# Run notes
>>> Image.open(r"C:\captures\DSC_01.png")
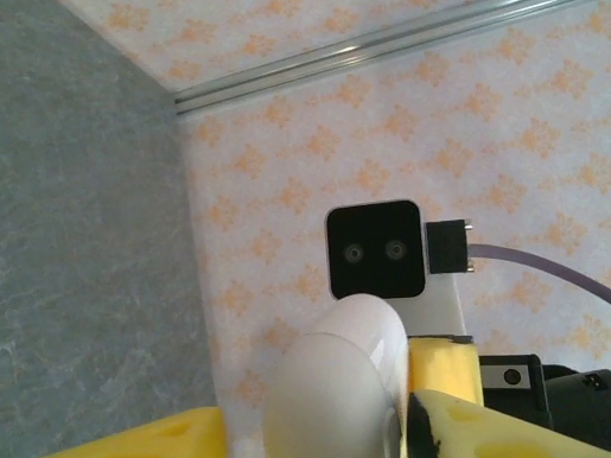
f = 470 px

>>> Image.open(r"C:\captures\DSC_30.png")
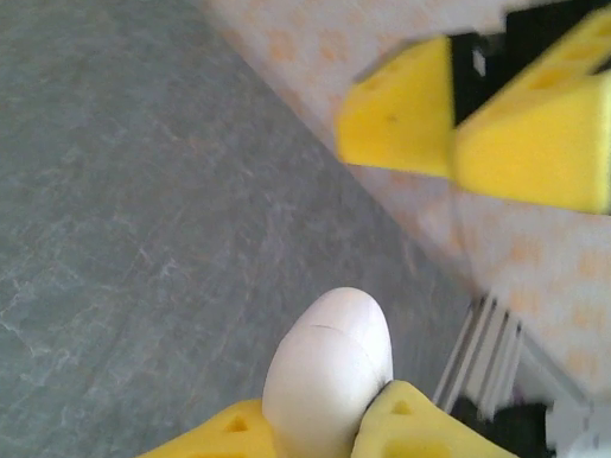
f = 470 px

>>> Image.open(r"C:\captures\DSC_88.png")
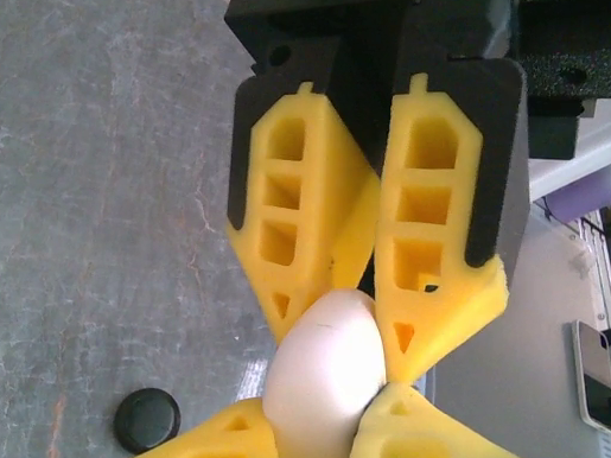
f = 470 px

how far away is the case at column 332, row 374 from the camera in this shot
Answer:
7.9 cm
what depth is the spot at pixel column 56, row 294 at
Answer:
36.9 cm
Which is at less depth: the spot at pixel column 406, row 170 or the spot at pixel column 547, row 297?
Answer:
the spot at pixel column 406, row 170
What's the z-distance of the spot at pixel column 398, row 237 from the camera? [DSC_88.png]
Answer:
9.6 cm
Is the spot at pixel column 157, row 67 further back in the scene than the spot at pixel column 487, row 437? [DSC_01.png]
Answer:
yes
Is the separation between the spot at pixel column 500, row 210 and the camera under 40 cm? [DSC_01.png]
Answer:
no
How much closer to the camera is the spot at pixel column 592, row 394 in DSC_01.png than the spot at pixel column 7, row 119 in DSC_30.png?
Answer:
25.7 cm
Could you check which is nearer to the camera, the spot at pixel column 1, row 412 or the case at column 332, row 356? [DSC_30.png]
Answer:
the case at column 332, row 356
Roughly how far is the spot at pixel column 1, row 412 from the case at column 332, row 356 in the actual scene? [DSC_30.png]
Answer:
36.9 cm
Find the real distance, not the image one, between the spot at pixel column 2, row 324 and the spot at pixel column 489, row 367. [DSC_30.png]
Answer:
61.0 cm
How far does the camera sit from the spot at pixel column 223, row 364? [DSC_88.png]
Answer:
41.5 cm
